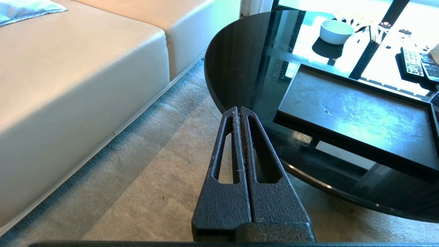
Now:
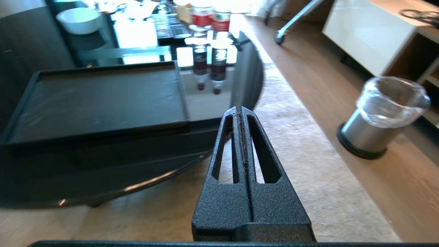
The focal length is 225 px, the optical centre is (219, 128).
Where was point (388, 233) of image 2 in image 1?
out of view
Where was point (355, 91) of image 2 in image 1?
hidden
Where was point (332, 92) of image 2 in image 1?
hidden
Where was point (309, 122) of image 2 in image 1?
hidden
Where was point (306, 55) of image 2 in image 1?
hidden
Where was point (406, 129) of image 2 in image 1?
out of view
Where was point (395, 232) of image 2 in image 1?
out of view
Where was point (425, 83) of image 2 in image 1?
out of view
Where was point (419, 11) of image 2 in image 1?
out of view
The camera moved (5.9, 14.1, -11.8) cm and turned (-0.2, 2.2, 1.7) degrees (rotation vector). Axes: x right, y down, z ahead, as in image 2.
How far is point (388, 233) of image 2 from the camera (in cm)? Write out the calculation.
Same point in image 1: out of view, so can't triangulate
Depth ≈ 81.9 cm
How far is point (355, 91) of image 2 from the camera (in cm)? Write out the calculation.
Same point in image 1: hidden, so can't triangulate
Depth ≈ 141.2 cm
